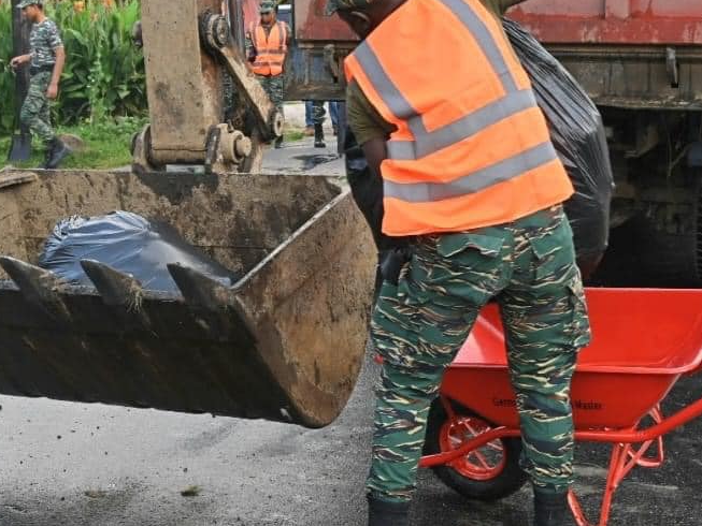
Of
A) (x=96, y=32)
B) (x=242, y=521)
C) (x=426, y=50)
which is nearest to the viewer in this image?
(x=426, y=50)

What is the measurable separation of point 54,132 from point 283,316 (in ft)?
34.8

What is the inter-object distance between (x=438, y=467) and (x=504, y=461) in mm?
240

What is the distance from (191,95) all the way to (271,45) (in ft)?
33.7

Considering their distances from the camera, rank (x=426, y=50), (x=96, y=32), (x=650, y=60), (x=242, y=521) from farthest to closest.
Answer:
(x=96, y=32)
(x=650, y=60)
(x=242, y=521)
(x=426, y=50)

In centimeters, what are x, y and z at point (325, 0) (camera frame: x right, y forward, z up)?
(-13, 689, 136)

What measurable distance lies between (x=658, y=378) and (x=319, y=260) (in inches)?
41.6

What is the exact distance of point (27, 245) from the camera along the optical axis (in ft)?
17.6

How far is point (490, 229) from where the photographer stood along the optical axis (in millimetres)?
3469

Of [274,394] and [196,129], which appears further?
[196,129]

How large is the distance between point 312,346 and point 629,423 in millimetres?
947

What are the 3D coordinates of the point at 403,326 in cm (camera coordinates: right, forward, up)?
(14, 364, -17)

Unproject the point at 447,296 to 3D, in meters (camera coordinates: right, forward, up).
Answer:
(0.25, 3.54, -0.09)

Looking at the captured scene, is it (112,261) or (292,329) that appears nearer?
(292,329)

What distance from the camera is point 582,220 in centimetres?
395

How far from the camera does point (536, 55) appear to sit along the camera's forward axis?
3.84 m

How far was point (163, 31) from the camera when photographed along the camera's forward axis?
479 centimetres

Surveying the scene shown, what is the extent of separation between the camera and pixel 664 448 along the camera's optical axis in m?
5.00

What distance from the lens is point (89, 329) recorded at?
3.85m

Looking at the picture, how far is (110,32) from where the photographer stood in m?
16.0

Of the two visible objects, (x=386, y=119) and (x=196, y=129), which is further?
(x=196, y=129)

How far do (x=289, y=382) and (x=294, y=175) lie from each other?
1448 millimetres

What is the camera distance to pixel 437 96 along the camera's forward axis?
11.3 feet
